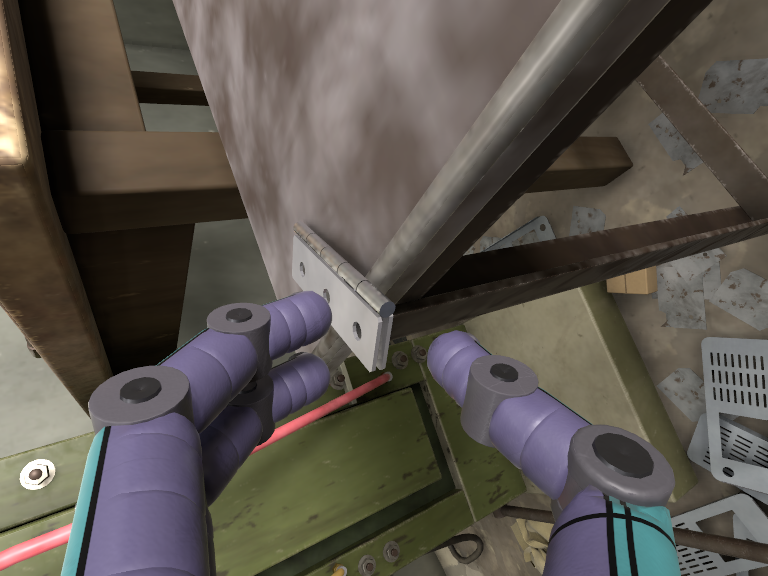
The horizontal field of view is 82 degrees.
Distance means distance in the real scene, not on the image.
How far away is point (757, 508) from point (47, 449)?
927 millimetres

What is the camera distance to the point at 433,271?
0.468 feet

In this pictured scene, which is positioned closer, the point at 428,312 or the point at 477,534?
the point at 428,312

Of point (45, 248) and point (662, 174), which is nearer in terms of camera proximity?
point (45, 248)

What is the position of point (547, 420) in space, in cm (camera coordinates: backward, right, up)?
(-6.9, 2.6, -2.1)

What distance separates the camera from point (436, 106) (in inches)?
3.16

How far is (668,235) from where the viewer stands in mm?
318

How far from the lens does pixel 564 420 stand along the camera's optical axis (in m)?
0.068

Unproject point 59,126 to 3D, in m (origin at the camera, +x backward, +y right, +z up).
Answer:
(-0.321, -0.237, 0.118)

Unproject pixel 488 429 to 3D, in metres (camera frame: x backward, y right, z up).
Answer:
(-0.078, 0.018, -0.025)

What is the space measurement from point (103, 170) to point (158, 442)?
1.072 ft

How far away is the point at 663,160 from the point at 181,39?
7.328 ft

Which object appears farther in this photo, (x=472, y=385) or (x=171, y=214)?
(x=171, y=214)

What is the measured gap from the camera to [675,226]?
1.078ft

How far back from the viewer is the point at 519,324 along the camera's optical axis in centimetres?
79.9

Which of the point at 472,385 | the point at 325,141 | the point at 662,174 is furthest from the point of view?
the point at 662,174

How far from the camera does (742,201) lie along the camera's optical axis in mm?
393

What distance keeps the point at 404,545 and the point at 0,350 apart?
4.885ft

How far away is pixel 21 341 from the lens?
1.467 m

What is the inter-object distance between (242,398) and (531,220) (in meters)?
0.803

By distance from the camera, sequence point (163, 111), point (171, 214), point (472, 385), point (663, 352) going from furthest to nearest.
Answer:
point (163, 111), point (663, 352), point (171, 214), point (472, 385)

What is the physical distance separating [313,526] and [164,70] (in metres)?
2.179

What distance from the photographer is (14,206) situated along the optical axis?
242 mm
